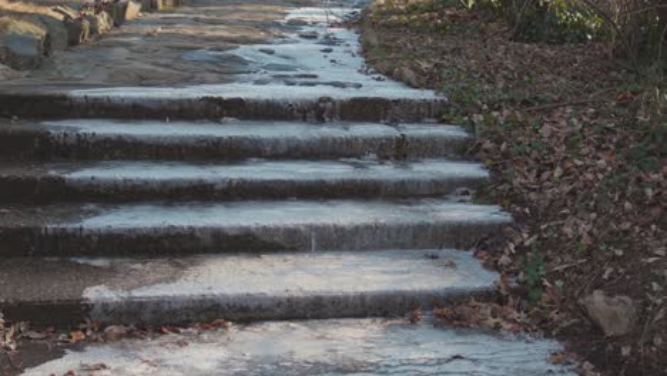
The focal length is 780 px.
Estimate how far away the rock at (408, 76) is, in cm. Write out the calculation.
Endpoints: (393, 71), (420, 86)
Actual size: about 23.6 cm
Size in the image = sqrt((420 - 393)^2 + (86 - 71)^2) = 31 px
Distance = focal length * actual size / size in the image = 780 * 23.6 / 31 = 593.8 cm
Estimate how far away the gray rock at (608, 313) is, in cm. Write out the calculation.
Endpoints: (583, 307), (635, 307)
Actual size: about 22.5 cm
Size in the image = 635 - 583 = 52 px
Distance = focal length * actual size / size in the image = 780 * 22.5 / 52 = 337.5 cm
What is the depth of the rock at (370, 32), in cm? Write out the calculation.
Endpoints: (363, 18), (367, 46)
Actual size: about 30.0 cm
Size in the image = sqrt((367 - 363)^2 + (46 - 18)^2) = 28 px
Distance = focal length * actual size / size in the image = 780 * 30.0 / 28 = 835.7 cm
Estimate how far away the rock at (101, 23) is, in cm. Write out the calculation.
Endpoints: (89, 25), (112, 20)
Actual size: about 22.7 cm
Size in the image = sqrt((112 - 89)^2 + (25 - 20)^2) = 24 px
Distance = focal length * actual size / size in the image = 780 * 22.7 / 24 = 737.8 cm
